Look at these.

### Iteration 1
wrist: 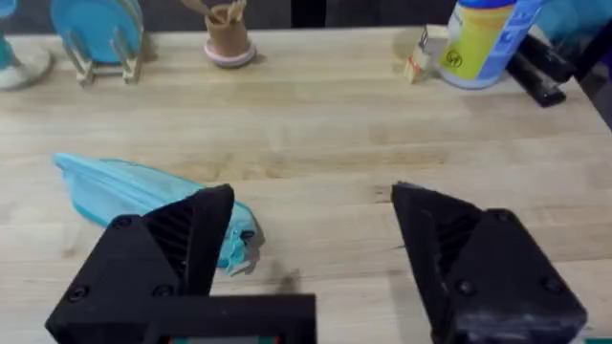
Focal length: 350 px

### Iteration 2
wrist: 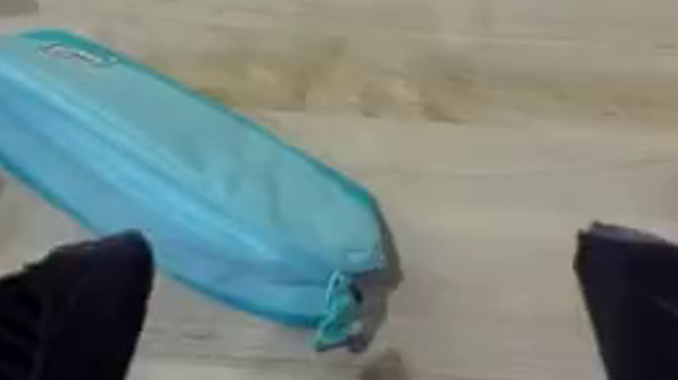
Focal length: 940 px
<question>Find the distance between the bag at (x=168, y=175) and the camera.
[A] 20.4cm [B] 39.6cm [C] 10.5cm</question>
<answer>B</answer>
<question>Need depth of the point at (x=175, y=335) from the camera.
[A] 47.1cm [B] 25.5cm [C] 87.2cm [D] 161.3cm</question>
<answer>A</answer>
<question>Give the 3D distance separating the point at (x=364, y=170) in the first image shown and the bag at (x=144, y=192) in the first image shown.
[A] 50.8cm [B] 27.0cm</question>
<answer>B</answer>
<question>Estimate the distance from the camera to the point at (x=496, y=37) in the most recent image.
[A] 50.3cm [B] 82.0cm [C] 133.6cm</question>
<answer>A</answer>
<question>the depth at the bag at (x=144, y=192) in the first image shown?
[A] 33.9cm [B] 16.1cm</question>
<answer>A</answer>
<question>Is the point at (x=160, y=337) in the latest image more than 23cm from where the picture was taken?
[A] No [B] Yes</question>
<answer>B</answer>
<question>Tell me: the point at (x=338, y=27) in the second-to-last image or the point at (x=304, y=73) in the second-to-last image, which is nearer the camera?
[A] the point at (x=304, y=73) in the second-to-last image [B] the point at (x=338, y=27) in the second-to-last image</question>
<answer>A</answer>
